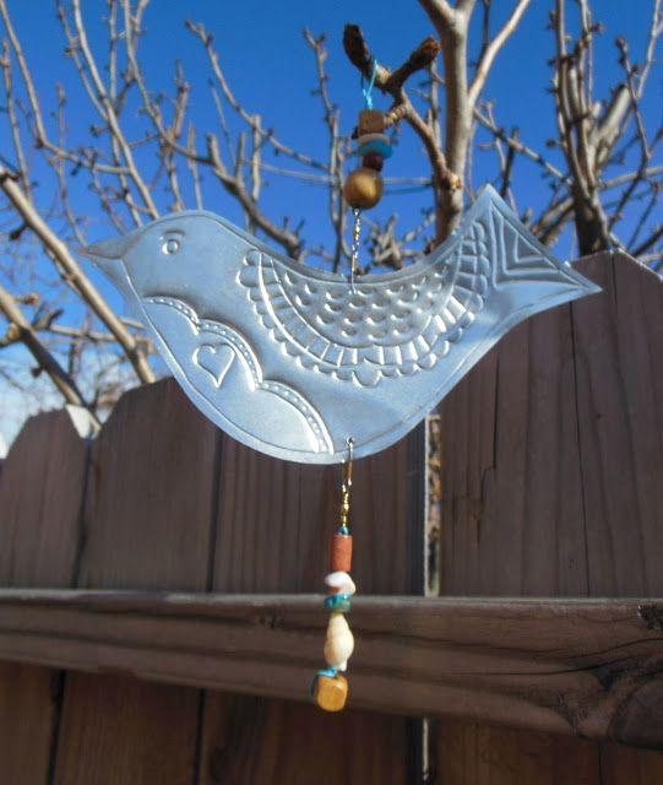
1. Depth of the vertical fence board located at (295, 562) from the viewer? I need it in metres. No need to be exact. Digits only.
1.29
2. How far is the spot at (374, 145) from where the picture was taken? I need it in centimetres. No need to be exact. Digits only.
115
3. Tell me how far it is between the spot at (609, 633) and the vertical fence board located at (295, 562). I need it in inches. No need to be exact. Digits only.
18
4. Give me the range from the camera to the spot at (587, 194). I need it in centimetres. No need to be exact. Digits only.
189
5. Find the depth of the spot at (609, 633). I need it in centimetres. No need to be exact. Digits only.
93
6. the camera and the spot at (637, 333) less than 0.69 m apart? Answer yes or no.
no
